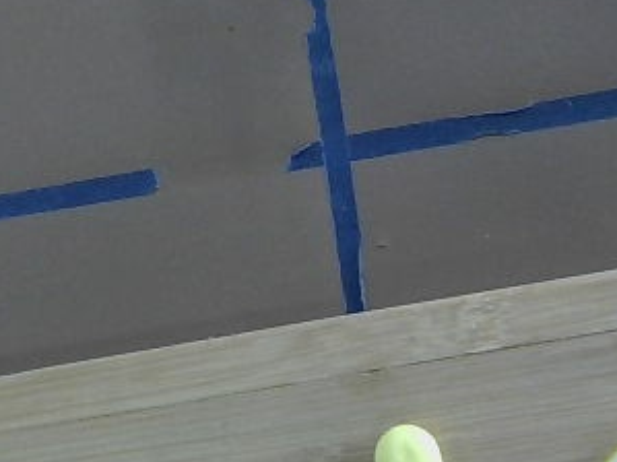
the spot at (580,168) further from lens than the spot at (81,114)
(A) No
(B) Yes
(A) No
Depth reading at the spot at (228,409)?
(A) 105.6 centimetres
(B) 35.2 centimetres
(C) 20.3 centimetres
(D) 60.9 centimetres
(B) 35.2 centimetres
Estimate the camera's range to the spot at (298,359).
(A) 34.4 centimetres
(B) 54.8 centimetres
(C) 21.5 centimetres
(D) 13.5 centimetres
(A) 34.4 centimetres
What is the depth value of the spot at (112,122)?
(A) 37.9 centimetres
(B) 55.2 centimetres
(A) 37.9 centimetres
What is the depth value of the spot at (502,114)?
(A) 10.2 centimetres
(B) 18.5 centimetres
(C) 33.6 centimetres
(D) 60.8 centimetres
(C) 33.6 centimetres
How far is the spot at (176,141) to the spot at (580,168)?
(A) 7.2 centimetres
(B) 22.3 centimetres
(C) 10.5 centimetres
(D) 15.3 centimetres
(D) 15.3 centimetres
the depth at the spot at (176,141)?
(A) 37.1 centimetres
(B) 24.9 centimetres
(A) 37.1 centimetres
